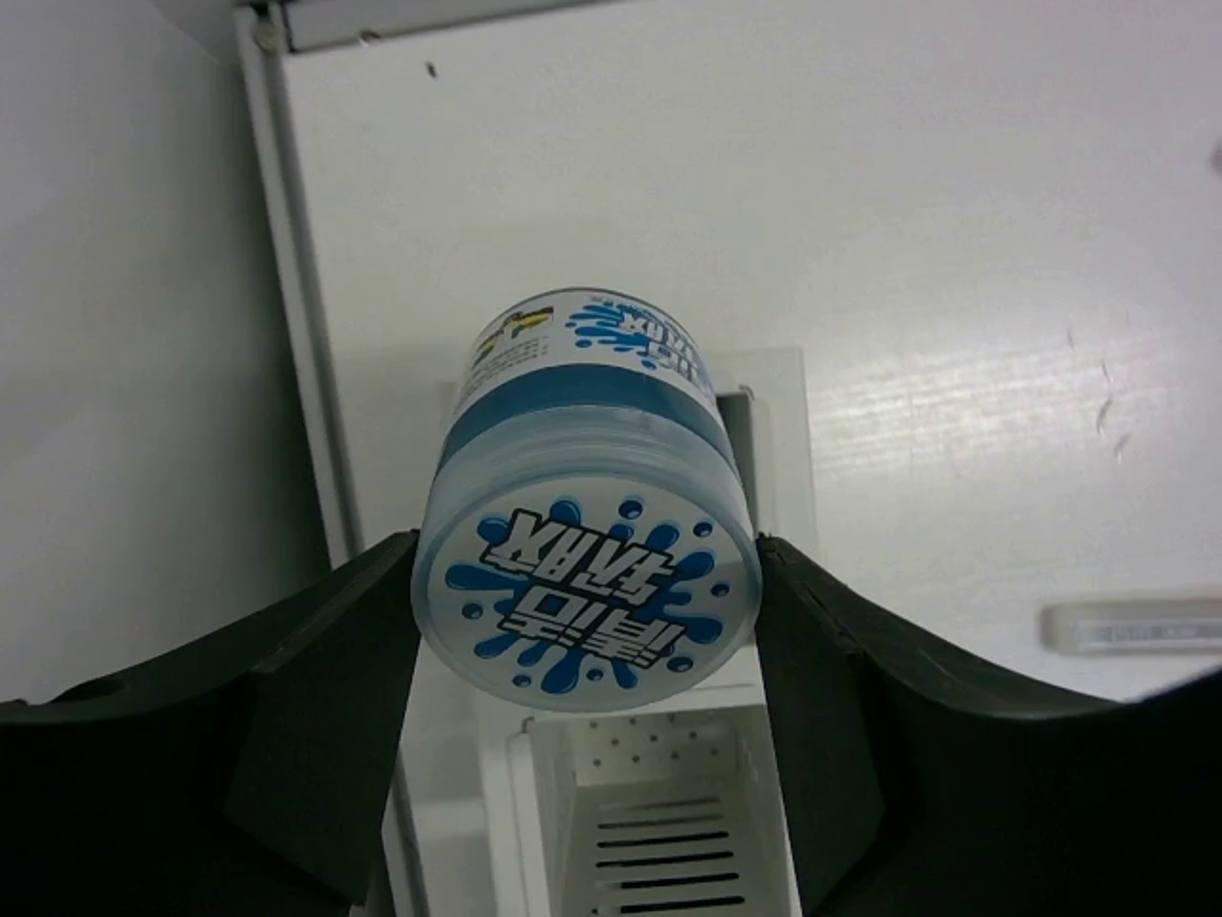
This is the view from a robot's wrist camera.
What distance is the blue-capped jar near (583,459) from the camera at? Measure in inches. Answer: approximately 4.6 in
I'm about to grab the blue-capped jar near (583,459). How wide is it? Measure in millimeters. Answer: approximately 57 mm
